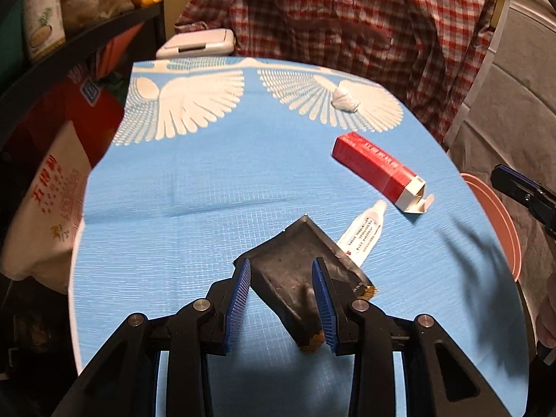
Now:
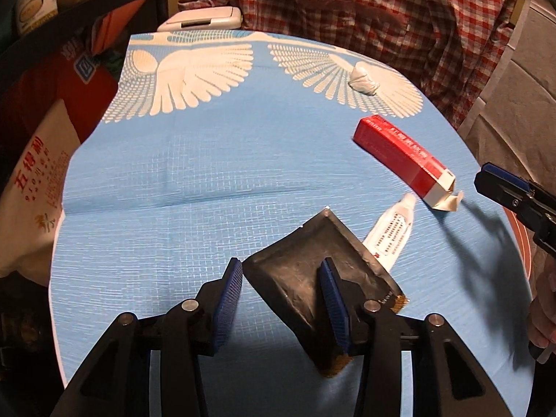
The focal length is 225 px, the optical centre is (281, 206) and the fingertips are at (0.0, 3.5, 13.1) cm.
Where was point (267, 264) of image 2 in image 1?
[255, 260]
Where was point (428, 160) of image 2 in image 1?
[398, 169]
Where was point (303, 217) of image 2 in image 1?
[285, 223]
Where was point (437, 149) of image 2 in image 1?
[413, 158]
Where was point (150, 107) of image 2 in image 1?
[155, 132]
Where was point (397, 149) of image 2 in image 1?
[369, 162]
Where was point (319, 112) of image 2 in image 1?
[303, 132]
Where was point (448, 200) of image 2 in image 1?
[419, 204]
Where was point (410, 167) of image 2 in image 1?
[381, 177]
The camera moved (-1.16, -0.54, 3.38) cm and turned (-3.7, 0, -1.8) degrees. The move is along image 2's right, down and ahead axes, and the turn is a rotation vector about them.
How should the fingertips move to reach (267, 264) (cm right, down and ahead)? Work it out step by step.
Same point in image 1: (255, 260)
Lens distortion: small
Corrected for the turn = (255, 260) rotated by (3.7, 0, 1.8) degrees = (254, 244)
Disparity in y = 244 - 264 = -20 px
Pixels from centre = 244 - 206 = 38 px
Depth = (focal length * move down - pixels from centre * move ahead) / disparity = (225 * (-0.54) - 38 * 3.38) / (-20) = (-121.5 - 128.44) / (-20) = -249.94 / (-20) = 12.5 cm
Right of the camera = (x - centre x) * depth / focal length = (267 - 281) * 12.5 / 225 = -0.8 cm
Down from the camera = (y - centre y) * depth / focal length = (264 - 206) * 12.5 / 225 = 3.2 cm
From the fingertips = (right, down, depth) - fingertips = (-0.8, 3.2, 12.5) - (0.0, 3.5, 13.1) = (-0.8, -0.3, -0.6) cm
Would closing now pinch that exact spot? yes
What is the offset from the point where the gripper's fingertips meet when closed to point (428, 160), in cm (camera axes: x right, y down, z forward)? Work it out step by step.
Same point in image 1: (398, 169)
Lens distortion: too large to triangulate
Depth by eye: about 16.9 cm
Right of the camera: about 13.3 cm
Down from the camera: about -4.2 cm
From the fingertips = (right, down, depth) - fingertips = (13.3, -4.2, 16.9) - (0.0, 3.5, 13.1) = (13.3, -7.7, 3.8) cm
Would closing now pinch that exact spot? no
